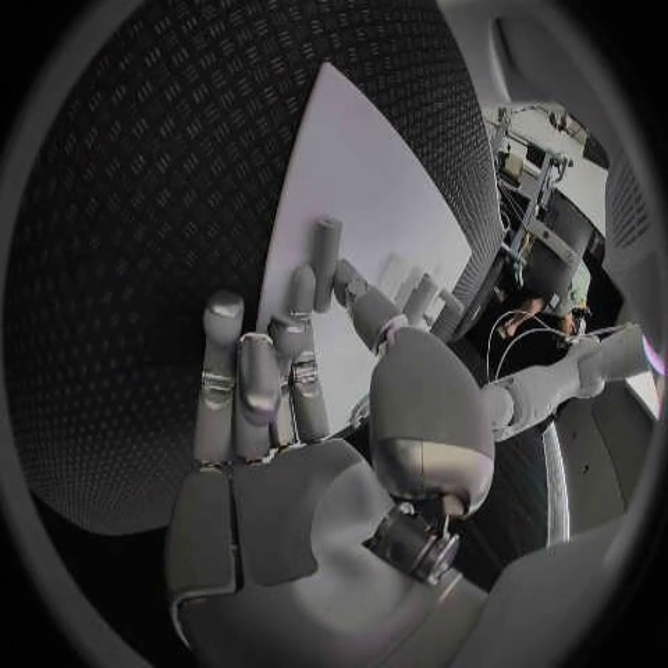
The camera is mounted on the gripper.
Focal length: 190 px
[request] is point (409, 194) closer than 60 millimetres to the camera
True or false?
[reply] false
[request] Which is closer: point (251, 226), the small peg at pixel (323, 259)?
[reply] point (251, 226)
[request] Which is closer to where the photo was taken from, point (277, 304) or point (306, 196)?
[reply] point (306, 196)
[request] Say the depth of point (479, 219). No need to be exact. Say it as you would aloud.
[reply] two hundred fifty millimetres
